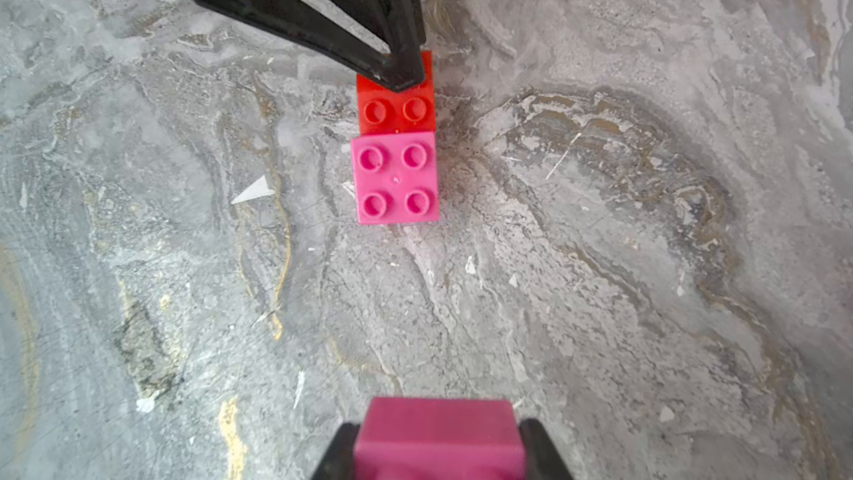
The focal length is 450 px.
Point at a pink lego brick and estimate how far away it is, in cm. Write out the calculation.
Pixel: (394, 159)
Opposite edges: (354, 180), (436, 175)
Size in pixels = √((436 − 354)² + (180 − 175)²) = 82 px
Physical size ≈ 3.1 cm
Distance from the camera = focal length × physical size / size in pixels = 450 × 3.1 / 82 = 17.0 cm
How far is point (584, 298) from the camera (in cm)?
19.3
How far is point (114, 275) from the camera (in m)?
0.204
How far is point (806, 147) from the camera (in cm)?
20.3
